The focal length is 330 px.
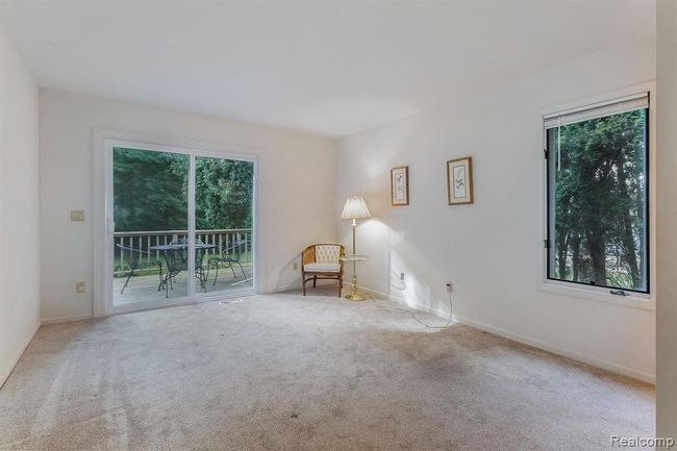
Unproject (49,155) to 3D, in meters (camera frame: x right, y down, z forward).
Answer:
(-2.95, -0.71, 3.39)

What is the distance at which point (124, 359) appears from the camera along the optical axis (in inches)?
101

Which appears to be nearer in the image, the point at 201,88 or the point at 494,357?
the point at 494,357

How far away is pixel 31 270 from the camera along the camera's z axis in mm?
2992

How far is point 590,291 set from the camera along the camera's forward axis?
2574 mm

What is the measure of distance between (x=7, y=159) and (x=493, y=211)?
396cm

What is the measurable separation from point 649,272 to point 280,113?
378cm

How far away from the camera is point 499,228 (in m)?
3.17

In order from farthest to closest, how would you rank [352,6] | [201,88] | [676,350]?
[201,88] > [352,6] > [676,350]

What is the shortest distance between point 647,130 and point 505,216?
3.76 ft

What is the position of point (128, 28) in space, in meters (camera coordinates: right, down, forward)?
(-1.43, -1.34, 2.26)

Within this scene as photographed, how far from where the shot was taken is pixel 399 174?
14.0ft

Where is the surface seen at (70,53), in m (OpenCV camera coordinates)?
(-2.12, -1.36, 2.62)

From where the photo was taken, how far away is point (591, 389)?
7.11 feet

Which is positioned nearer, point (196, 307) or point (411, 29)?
point (411, 29)

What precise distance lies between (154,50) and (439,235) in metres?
3.19

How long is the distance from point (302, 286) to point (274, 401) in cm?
313

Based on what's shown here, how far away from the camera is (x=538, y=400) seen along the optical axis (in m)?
2.02

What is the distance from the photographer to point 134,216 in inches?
154

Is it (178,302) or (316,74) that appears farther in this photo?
(178,302)

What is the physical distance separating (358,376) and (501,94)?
9.25 feet

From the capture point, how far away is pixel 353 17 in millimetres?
2111

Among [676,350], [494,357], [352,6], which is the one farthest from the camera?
[494,357]
